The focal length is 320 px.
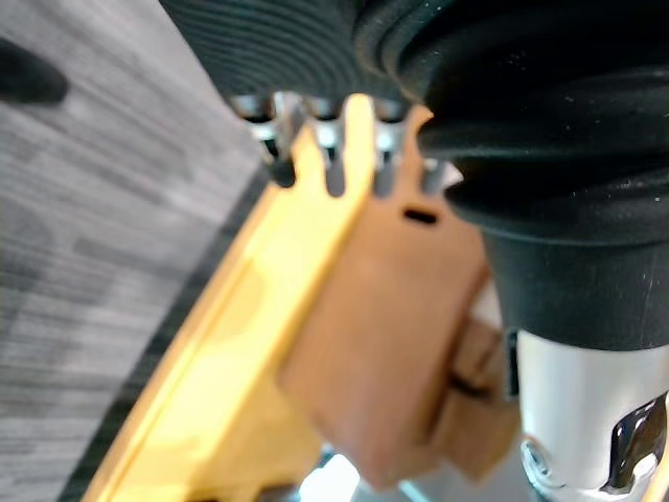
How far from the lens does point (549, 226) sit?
51mm

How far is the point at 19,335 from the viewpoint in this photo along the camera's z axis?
0.50 meters

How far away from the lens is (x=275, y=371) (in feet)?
1.98

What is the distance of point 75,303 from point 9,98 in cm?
31.7

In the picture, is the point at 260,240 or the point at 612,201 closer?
the point at 612,201

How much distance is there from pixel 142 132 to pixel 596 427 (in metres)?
0.66

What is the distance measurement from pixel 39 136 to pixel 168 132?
6.85 inches

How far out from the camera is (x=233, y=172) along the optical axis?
0.66 m

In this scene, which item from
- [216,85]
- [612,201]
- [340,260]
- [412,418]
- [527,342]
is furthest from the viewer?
[340,260]

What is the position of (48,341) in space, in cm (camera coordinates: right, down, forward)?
(-50.0, 13.6, 53.1)

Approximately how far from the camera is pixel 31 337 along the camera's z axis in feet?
1.68

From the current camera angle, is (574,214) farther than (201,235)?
No

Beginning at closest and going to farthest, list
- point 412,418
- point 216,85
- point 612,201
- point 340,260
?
point 612,201 < point 216,85 < point 412,418 < point 340,260

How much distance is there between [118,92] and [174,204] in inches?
7.46

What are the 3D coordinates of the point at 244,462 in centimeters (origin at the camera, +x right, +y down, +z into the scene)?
(-20.1, 39.8, 62.6)

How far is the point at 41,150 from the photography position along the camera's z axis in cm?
45.6

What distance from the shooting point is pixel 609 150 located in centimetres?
4.4

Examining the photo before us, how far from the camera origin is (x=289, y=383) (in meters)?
0.57

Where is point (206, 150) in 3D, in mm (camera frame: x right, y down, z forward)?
(-267, -211, 607)

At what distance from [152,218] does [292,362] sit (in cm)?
36.7

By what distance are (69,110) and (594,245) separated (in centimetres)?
64.7

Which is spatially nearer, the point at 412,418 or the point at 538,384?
the point at 538,384

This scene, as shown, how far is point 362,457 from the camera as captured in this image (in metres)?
0.45
